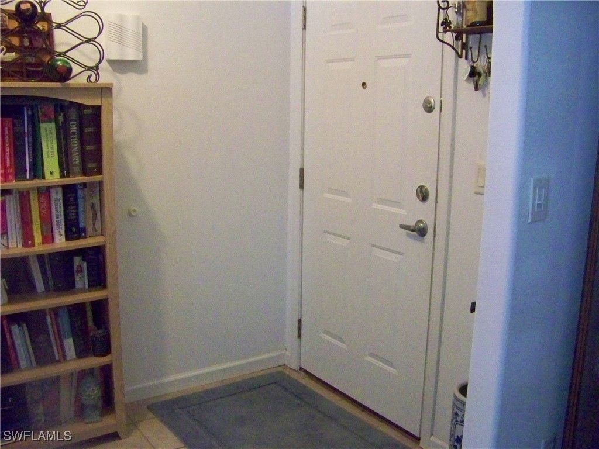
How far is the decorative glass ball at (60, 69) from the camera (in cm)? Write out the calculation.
Endpoints: (60, 56), (60, 82)
True size ~ 9.8 cm
Size in pixels = 82 - 56 = 26 px
Focal length ~ 620 px
Distance = focal length * true size / size in pixels = 620 * 9.8 / 26 = 233.7 cm
